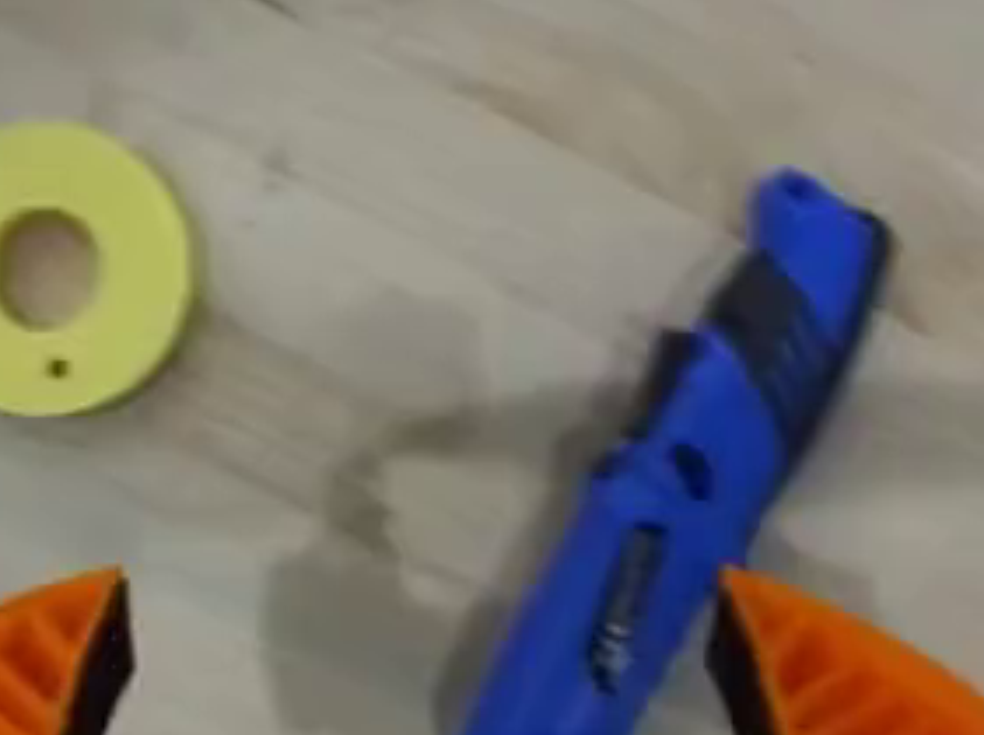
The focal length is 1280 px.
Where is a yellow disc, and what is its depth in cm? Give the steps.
Location: (29, 169)
Edge pixels: (43, 124), (43, 414)
Size in pixels = 414 − 124 = 290 px
True size ≈ 8.6 cm
Depth = focal length × true size ÷ size in pixels = 1280 × 8.6 ÷ 290 = 38.0 cm
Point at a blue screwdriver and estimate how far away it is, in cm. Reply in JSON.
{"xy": [744, 372], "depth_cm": 35.9}
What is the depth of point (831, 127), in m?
0.388
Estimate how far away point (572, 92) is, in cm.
39.0
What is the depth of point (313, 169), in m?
0.395
